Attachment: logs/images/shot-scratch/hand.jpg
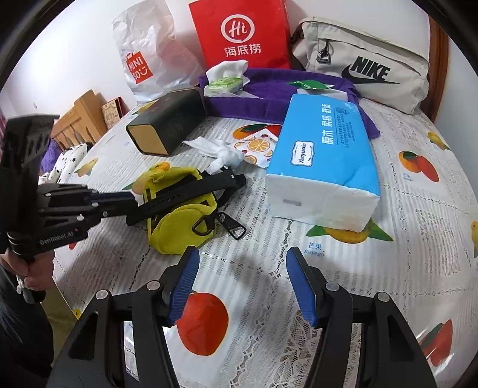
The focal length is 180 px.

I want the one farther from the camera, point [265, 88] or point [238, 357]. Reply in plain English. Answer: Point [265, 88], it's more distant.
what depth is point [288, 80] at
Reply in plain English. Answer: Roughly 35.6 cm.
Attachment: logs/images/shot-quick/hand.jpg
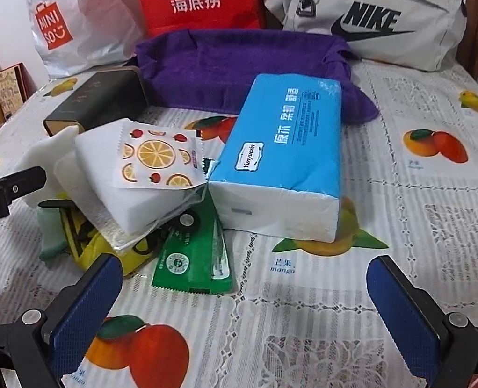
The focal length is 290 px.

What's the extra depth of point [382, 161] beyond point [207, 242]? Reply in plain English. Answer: Point [382, 161] sits 4.9 cm further back.
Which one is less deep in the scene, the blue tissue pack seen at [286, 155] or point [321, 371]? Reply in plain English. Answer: Point [321, 371], it seems.
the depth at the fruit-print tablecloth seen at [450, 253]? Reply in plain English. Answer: I'd estimate 18.2 cm.
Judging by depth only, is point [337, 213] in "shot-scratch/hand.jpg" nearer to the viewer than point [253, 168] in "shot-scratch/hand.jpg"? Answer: Yes
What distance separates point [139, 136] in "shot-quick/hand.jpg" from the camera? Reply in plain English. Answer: Close to 19.9 cm.
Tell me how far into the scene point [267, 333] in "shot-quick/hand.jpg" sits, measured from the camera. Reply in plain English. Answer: About 17.0 cm from the camera.
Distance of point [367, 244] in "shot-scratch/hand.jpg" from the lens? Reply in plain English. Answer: About 13.3 cm from the camera.
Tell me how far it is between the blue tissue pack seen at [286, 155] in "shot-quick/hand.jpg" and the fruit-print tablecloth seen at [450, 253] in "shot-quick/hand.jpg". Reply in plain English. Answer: Approximately 15.6 cm.
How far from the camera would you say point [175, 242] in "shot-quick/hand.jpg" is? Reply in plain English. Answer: That's 20.7 cm.
